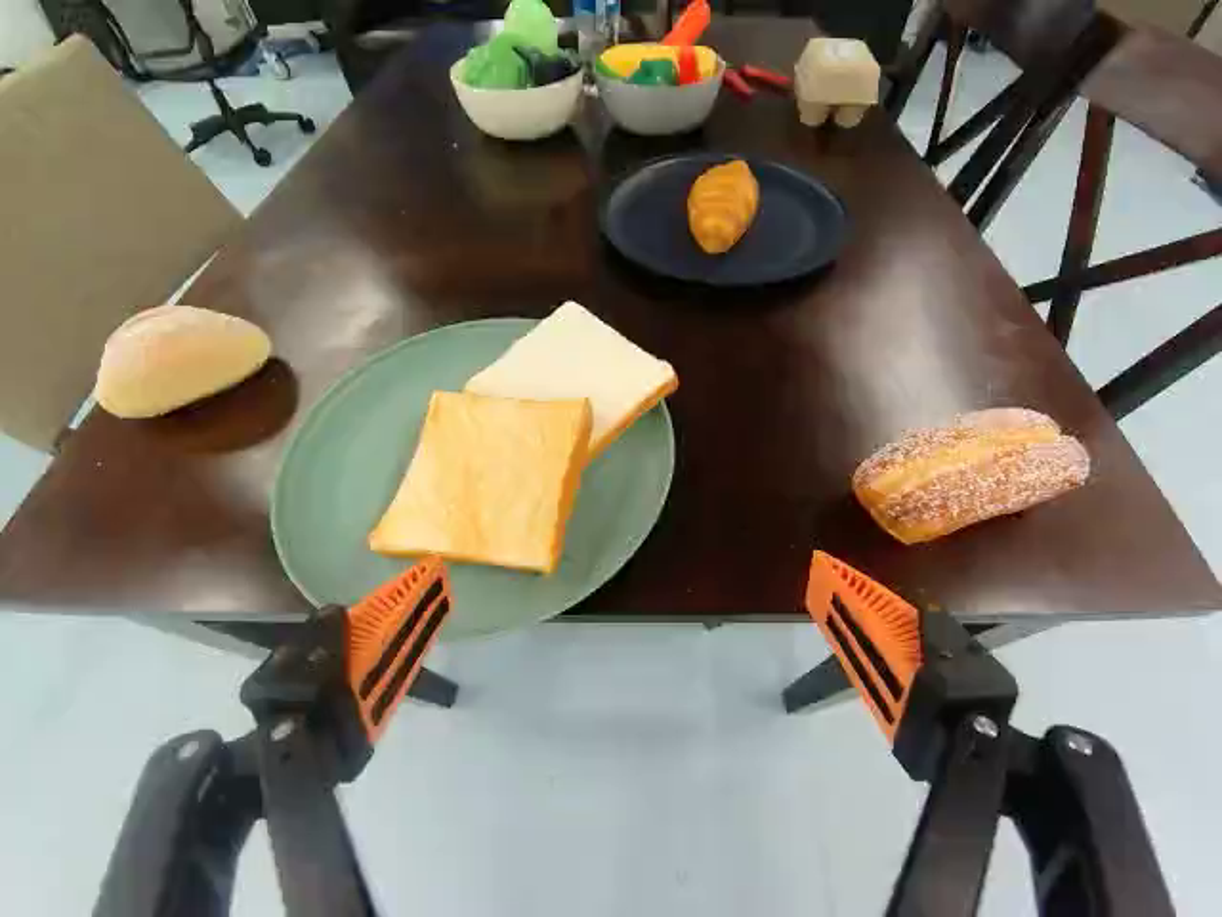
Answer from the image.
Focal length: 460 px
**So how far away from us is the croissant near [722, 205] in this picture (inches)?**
approx. 16.4 in

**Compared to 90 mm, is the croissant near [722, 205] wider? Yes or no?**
no

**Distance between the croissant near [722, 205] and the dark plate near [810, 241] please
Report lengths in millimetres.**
approx. 98 mm

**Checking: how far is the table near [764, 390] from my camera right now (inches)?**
approx. 13.5 in

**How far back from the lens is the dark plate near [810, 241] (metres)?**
approx. 0.445 m

